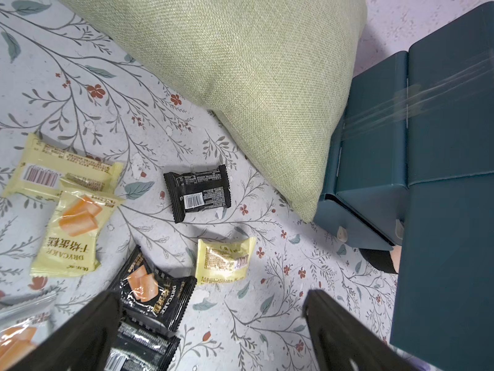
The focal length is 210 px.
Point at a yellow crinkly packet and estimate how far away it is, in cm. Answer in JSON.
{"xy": [66, 257], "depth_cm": 16.9}
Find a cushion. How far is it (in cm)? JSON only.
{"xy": [257, 59], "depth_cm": 18.1}
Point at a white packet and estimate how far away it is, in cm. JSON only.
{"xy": [8, 331], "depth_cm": 15.4}
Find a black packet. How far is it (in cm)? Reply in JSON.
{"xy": [198, 191], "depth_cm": 24.4}
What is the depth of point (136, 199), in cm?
22.4
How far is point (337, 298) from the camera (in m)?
0.372
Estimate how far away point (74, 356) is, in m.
0.069
